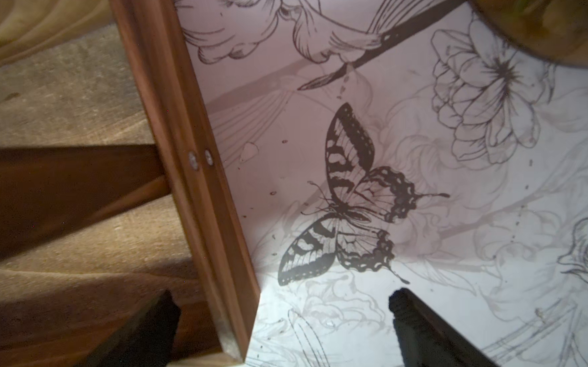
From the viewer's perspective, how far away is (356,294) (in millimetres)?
122

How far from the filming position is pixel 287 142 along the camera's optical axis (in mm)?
110

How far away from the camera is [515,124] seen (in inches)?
4.21

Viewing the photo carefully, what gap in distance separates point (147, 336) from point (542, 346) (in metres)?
0.185

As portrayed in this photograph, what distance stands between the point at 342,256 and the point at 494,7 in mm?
122

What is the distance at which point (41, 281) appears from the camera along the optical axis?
122mm

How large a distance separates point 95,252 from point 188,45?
0.114m

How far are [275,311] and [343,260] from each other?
4.6 cm

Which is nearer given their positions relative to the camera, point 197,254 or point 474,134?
point 197,254

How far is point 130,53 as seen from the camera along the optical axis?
0.067 m

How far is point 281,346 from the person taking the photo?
12.8cm

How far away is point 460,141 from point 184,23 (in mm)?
140

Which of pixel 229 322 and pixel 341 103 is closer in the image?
pixel 229 322

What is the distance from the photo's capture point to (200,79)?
0.106 m

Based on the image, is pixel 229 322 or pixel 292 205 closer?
pixel 229 322

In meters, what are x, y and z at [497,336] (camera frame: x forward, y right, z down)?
(0.124, 0.104, 0.073)

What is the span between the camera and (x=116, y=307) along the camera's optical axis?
0.405 feet

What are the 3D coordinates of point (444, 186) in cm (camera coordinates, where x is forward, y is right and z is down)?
(11.2, 7.2, 0.1)

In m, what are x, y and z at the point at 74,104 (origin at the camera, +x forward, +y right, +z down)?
(0.106, -0.110, -0.037)

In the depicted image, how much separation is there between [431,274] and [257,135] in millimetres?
110

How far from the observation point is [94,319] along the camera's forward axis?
0.410 ft
